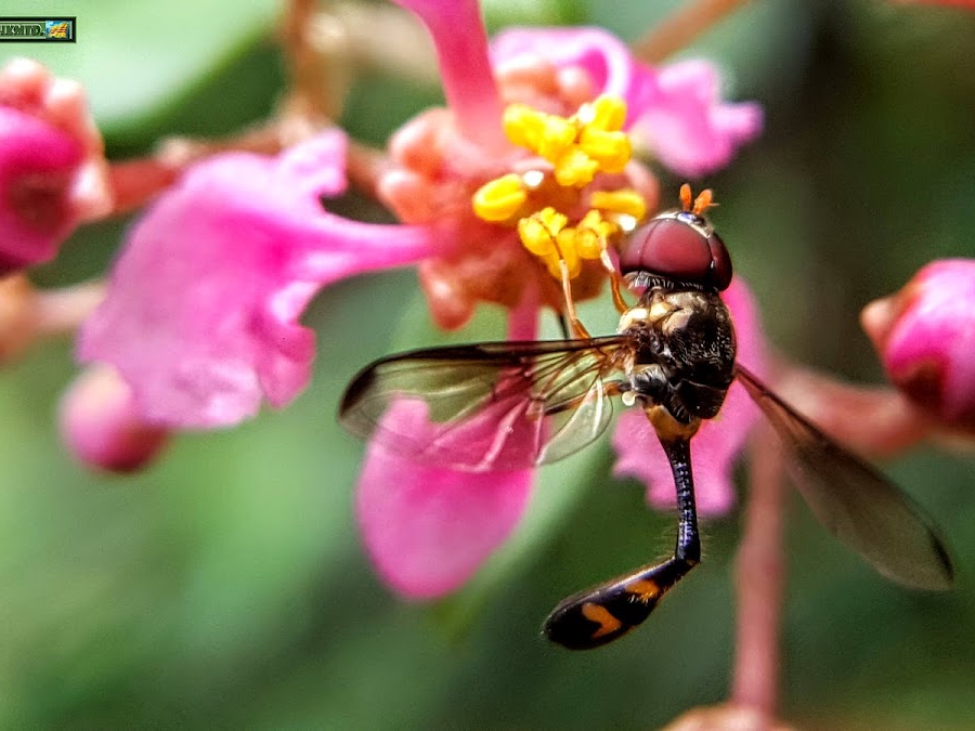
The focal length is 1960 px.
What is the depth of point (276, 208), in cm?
4.7
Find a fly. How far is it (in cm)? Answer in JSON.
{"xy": [657, 383], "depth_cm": 4.5}
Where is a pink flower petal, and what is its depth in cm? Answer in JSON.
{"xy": [233, 284], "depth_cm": 4.7}
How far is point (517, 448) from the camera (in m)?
0.045
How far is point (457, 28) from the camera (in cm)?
4.9
